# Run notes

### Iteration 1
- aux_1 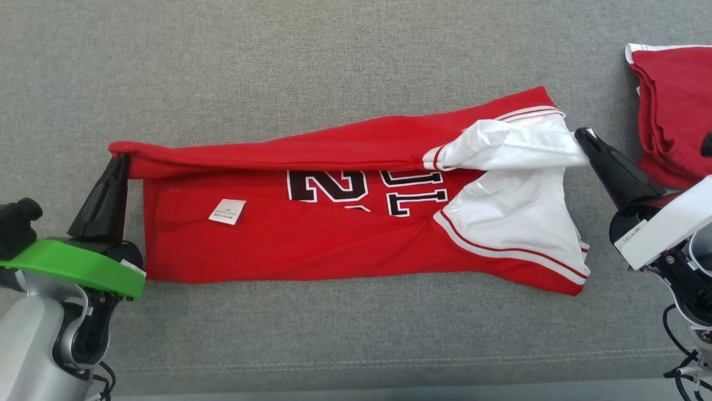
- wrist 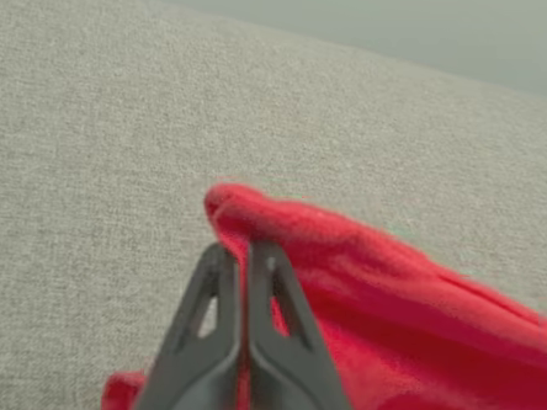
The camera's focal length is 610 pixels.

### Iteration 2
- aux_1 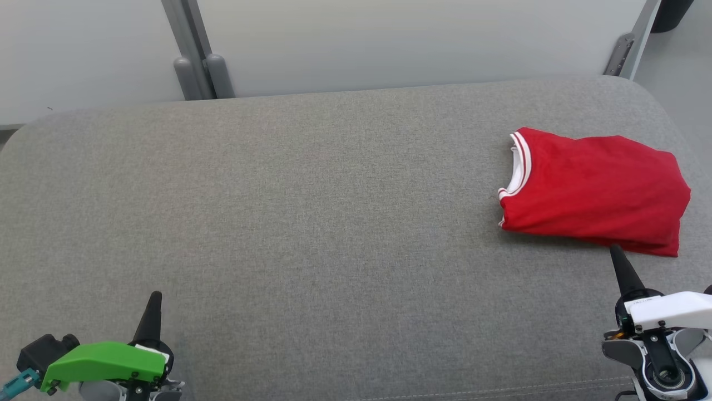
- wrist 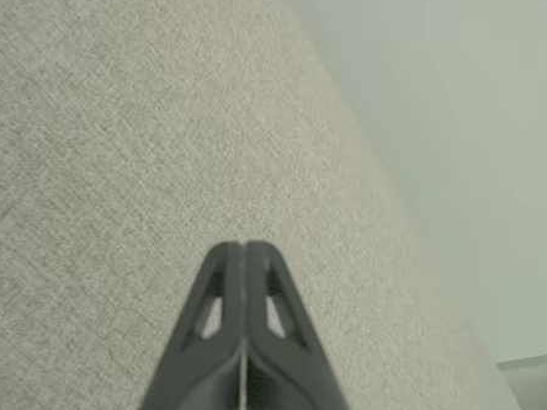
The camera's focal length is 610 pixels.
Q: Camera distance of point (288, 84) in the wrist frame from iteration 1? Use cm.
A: approximately 29.4 centimetres
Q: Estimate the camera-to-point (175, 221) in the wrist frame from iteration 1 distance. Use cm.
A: approximately 19.5 centimetres
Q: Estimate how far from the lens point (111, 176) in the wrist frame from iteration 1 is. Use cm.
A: approximately 19.9 centimetres
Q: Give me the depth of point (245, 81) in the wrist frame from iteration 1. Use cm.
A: approximately 28.0 centimetres
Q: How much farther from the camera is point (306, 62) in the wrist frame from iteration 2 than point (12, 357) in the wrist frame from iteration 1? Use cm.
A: 25.0 centimetres
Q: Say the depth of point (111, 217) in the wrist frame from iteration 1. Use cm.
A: approximately 18.6 centimetres
